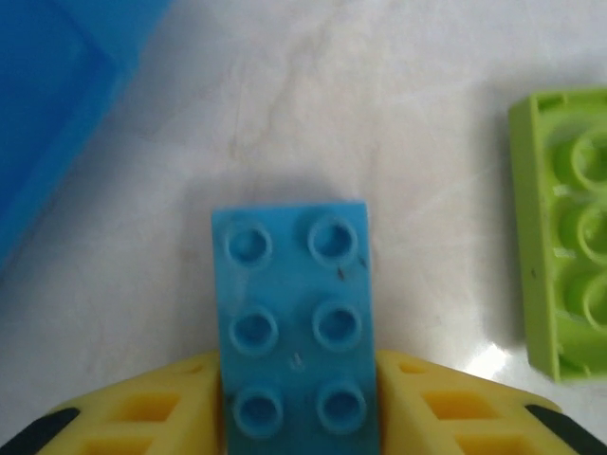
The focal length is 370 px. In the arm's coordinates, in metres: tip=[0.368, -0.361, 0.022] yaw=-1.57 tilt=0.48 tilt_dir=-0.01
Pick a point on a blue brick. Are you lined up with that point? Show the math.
Blue brick: pixel (294, 322)
Going straight down, the gripper lands at: (301, 369)
Error right in the picture ~ -0.001 m
Error up in the picture ~ 0.016 m
Picture right, in the arm's axes = (cos(yaw), sin(yaw)) = (cos(-1.57), sin(-1.57)) = (0.001, -1.000)
Picture up, in the arm's axes = (-sin(yaw), cos(yaw)) = (1.000, 0.001)
Move = error right * picture right + error up * picture up = -0.001 * (0.001, -1.000) + 0.016 * (1.000, 0.001) = (0.016, 0.001) m
Target = tip + move = (0.368, -0.361) + (0.016, 0.001) = (0.384, -0.360) m
Distance to move = sqrt(0.016**2 + 0.001**2) = 0.016 m
Lined up (within 0.02 m)? 0.016 < 0.02, so yes
